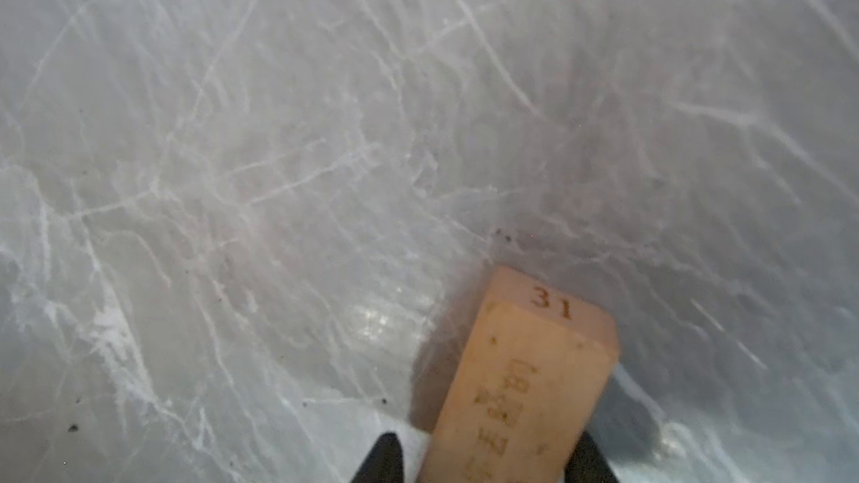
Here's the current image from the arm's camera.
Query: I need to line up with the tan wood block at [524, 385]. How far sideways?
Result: Approximately 8 mm right.
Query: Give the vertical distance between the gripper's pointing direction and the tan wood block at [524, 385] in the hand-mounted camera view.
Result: That's 23 mm up, gripper frame.
